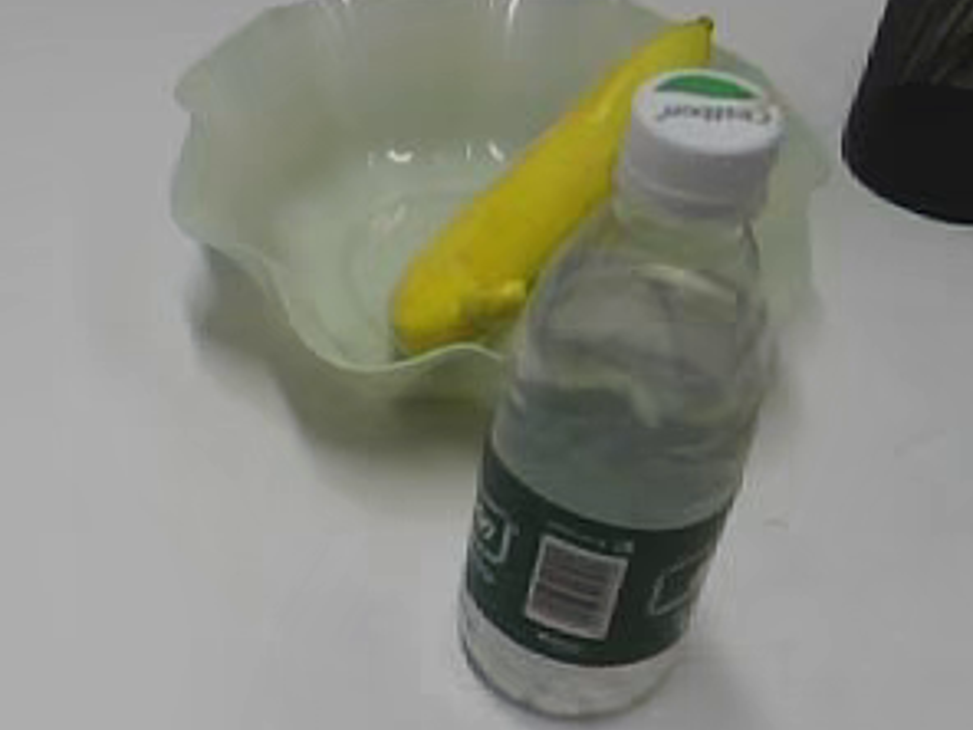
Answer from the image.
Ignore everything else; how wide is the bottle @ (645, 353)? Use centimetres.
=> 5.3
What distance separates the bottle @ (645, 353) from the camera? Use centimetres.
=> 34.2
